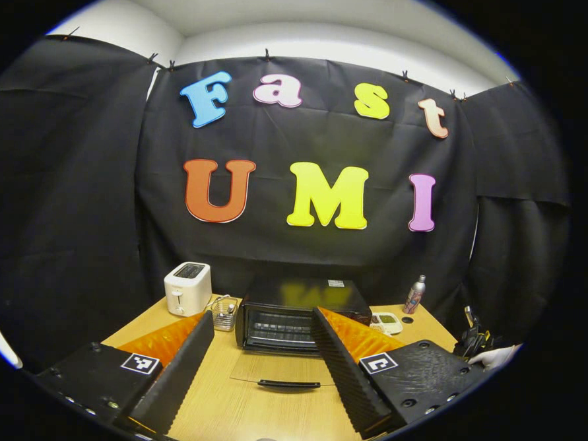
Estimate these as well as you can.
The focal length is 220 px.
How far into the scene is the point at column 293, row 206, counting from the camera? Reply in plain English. Looks like 80.5 centimeters.
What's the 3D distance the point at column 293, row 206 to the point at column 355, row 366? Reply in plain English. Roughly 74.7 centimeters.
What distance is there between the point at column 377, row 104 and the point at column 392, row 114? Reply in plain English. About 8.6 centimeters, straight-line.
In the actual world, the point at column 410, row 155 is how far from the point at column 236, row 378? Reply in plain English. ~109.6 centimeters
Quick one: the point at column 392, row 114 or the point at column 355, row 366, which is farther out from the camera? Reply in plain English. The farther one is the point at column 392, row 114.
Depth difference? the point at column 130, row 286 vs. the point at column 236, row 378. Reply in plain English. Close to 33.9 centimeters.
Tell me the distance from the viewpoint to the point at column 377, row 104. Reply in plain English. 80.4 centimeters, roughly.
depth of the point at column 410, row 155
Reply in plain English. About 81.4 centimeters.
